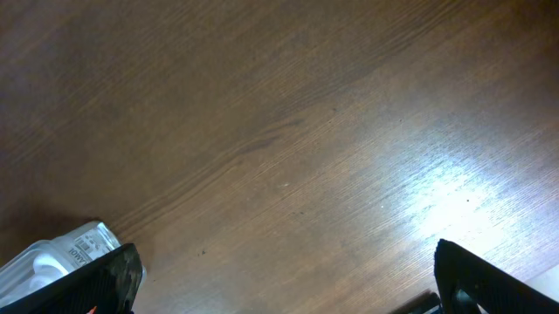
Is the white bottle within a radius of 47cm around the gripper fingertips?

yes

